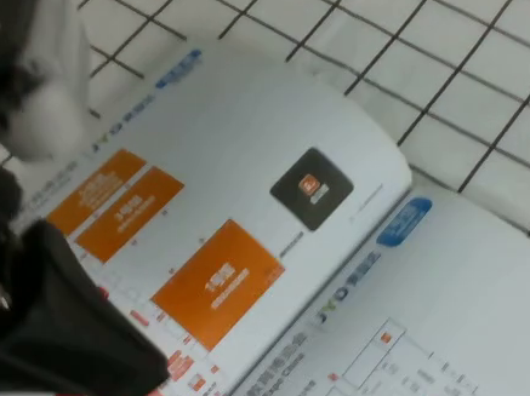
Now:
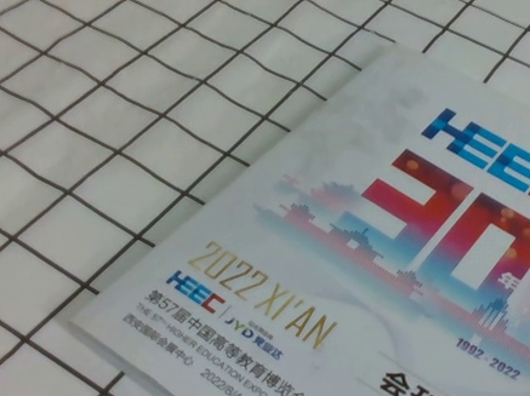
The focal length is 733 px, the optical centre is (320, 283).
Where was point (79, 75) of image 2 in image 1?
hidden
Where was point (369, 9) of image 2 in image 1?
[402, 129]
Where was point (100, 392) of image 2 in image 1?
out of view
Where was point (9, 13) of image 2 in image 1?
hidden
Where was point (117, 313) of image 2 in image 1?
out of view
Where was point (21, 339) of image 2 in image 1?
out of view
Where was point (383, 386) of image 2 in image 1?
out of view
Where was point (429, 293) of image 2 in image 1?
out of view
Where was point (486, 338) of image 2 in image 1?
out of view
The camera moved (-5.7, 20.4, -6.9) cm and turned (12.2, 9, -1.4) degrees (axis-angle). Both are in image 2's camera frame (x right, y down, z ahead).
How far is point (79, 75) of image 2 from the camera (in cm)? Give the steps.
Match in image 1: hidden, so can't triangulate
Depth by eye ~ 46.6 cm
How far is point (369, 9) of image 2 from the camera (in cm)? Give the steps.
Match in image 1: (402, 129)
Lens distortion: small
With the camera's turn undone = (402, 129) rotated by (-12.2, -9, 1.4) degrees = (287, 289)
Disparity in y = 289 - 9 = 280 px
Pixels from centre = 289 - 283 = 6 px
Depth = (focal length * move down - pixels from centre * move ahead) / disparity = (733 * 20.4 - 6 * (-6.9)) / 280 = (14953.2 - (-41.4)) / 280 = 14994.6 / 280 = 53.6 cm
